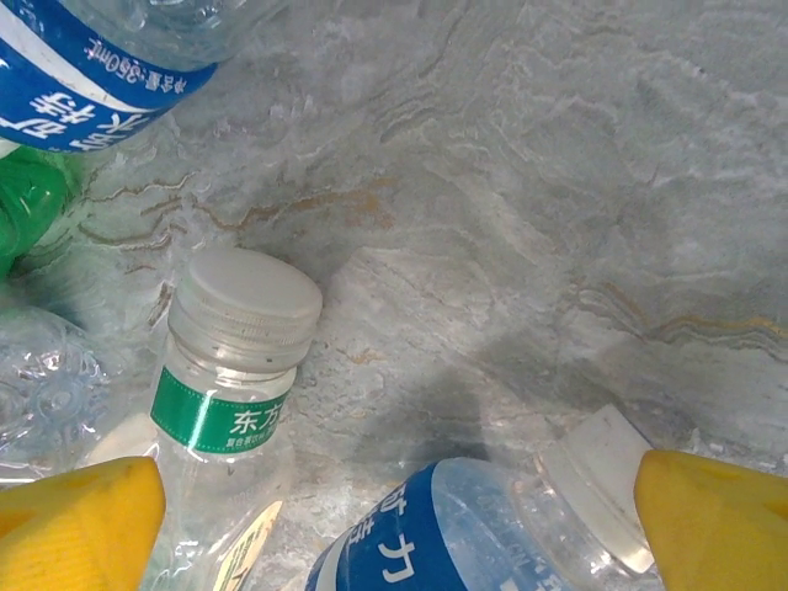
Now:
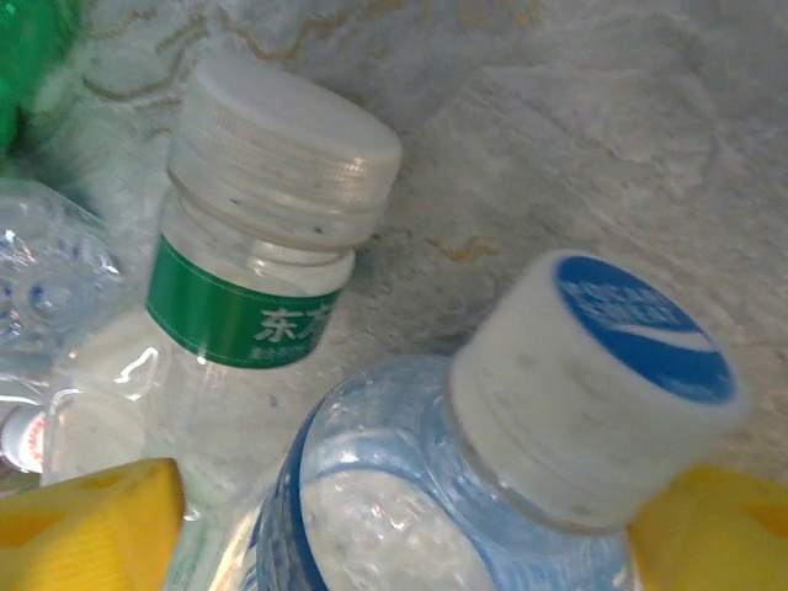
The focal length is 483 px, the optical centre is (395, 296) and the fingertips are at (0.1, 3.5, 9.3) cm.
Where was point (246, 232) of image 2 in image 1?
[223, 365]
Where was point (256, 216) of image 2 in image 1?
[229, 356]
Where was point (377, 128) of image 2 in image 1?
[304, 286]
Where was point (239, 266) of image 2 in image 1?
[218, 386]
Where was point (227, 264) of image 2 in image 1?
[209, 385]
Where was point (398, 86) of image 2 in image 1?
[312, 253]
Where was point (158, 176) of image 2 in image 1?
[139, 299]
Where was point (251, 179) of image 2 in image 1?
[226, 334]
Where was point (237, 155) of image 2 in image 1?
[216, 321]
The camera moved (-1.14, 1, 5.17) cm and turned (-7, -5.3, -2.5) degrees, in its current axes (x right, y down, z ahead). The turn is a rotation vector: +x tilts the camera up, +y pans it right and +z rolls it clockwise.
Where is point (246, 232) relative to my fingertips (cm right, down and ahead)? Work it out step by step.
Same point in image 1: (223, 365)
Lens distortion: small
Without the rotation = (223, 365) rotated by (7, 5.3, 2.5) degrees = (272, 298)
Disparity in y = 298 - 232 = 66 px
Pixels from centre = 298 - 296 = 2 px
Depth = (focal length × move down - pixels from centre × move ahead) / disparity = (483 × 1 - 2 × 5.17) / 66 = (483 - 10.34) / 66 = 472.66 / 66 = 7.2 cm
Right of the camera = (x - centre x) × depth / focal length = (246 - 395) × 7.2 / 483 = -2.2 cm
Down from the camera = (y - centre y) × depth / focal length = (232 - 296) × 7.2 / 483 = -1.0 cm
Offset = (right, down, depth) - fingertips = (-2.2, -1.0, 7.2) - (0.1, 3.5, 9.3) = (-2.3, -4.5, -2.1) cm
Between the fingers? no
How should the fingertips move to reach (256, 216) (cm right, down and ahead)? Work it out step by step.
Same point in image 1: (229, 356)
Lens distortion: small
Without the rotation = (229, 356) rotated by (7, 5.3, 2.5) degrees = (277, 290)
Disparity in y = 290 - 216 = 74 px
Pixels from centre = 290 - 296 = -6 px
Depth = (focal length × move down - pixels from centre × move ahead) / disparity = (483 × 1 - (-6) × 5.17) / 74 = (483 - (-31.02)) / 74 = 514.02 / 74 = 6.9 cm
Right of the camera = (x - centre x) × depth / focal length = (256 - 395) × 6.9 / 483 = -2.0 cm
Down from the camera = (y - centre y) × depth / focal length = (216 - 296) × 6.9 / 483 = -1.1 cm
Offset = (right, down, depth) - fingertips = (-2.0, -1.1, 6.9) - (0.1, 3.5, 9.3) = (-2.1, -4.6, -2.4) cm
Between the fingers? no
